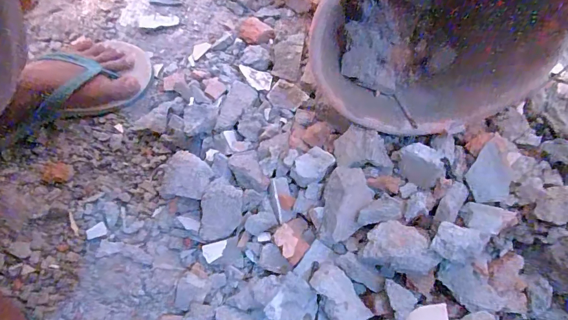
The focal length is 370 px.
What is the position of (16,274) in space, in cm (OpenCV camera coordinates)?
(-33.8, 14.5, 47.3)

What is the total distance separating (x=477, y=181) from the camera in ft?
1.406

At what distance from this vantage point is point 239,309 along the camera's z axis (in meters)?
0.452

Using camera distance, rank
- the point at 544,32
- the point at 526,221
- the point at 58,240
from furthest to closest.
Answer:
the point at 58,240 > the point at 526,221 > the point at 544,32

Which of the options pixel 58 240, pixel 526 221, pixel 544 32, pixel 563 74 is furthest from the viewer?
pixel 563 74

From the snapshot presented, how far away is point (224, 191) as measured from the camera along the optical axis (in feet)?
1.541

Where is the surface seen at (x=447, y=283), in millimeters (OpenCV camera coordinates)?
(180, 135, 411)

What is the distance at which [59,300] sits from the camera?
47.1cm

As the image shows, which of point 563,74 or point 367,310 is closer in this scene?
point 367,310

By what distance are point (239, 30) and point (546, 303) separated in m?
0.541

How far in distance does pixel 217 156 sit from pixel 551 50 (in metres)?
0.399

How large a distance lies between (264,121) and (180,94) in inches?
5.21

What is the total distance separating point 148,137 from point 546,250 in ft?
1.701

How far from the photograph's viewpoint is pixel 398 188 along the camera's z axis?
1.439 feet

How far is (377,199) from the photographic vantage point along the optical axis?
0.435 metres

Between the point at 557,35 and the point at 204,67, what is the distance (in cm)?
44.4

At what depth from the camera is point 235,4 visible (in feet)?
1.998

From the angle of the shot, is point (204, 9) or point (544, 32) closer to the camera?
point (544, 32)

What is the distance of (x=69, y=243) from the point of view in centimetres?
49.4

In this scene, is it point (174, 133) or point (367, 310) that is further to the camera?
point (174, 133)

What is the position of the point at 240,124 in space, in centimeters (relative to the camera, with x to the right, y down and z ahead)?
(-5.9, -4.8, 50.7)

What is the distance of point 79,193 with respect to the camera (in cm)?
51.4

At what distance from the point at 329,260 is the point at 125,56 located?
1.340 ft
